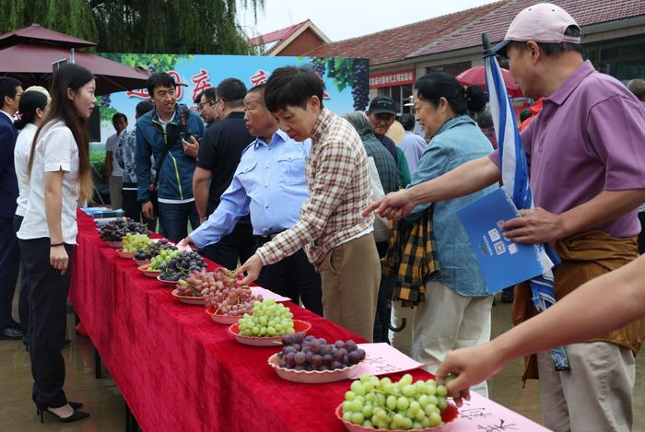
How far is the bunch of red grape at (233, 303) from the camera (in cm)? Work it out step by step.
Opposite edges: (207, 308), (262, 297)
True span ≈ 19.6 cm
Apparent span = sqrt((262 - 207)^2 + (308 - 297)^2) = 56 px
Focal length ≈ 690 px
Depth = focal length * true span / apparent span = 690 * 19.6 / 56 = 241.5 cm
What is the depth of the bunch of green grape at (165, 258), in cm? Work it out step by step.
Opposite edges: (148, 270), (173, 249)
True span ≈ 15.1 cm
Apparent span = sqrt((173 - 148)^2 + (270 - 249)^2) = 33 px
Depth = focal length * true span / apparent span = 690 * 15.1 / 33 = 315.7 cm
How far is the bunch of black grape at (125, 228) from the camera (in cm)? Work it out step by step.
Opposite edges: (100, 237), (145, 225)
True span ≈ 28.6 cm
Apparent span = sqrt((145 - 100)^2 + (237 - 225)^2) = 47 px
Depth = focal length * true span / apparent span = 690 * 28.6 / 47 = 419.9 cm
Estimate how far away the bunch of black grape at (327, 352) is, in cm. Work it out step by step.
Opposite edges: (281, 348), (364, 359)
True span ≈ 21.1 cm
Apparent span = sqrt((364 - 281)^2 + (359 - 348)^2) = 84 px
Depth = focal length * true span / apparent span = 690 * 21.1 / 84 = 173.3 cm
